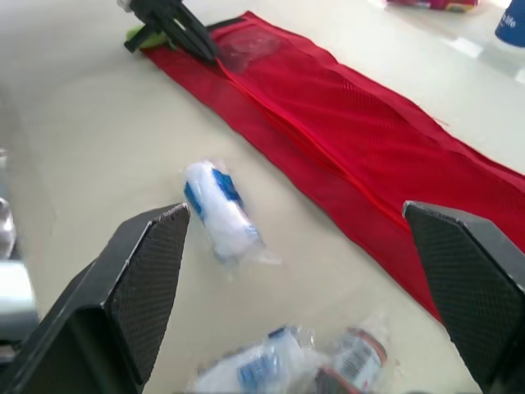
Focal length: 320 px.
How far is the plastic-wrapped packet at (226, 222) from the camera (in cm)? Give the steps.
Actual size ≈ 9.4 cm
Edges: (192, 164), (248, 260)
Size in the image = √((248 − 192)² + (260 − 164)²) = 111 px
Distance from the camera = focal length × actual size ÷ size in the image = 320 × 9.4 ÷ 111 = 27.1 cm
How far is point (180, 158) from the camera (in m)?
0.303
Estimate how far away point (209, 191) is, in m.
0.258
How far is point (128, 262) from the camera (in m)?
0.064
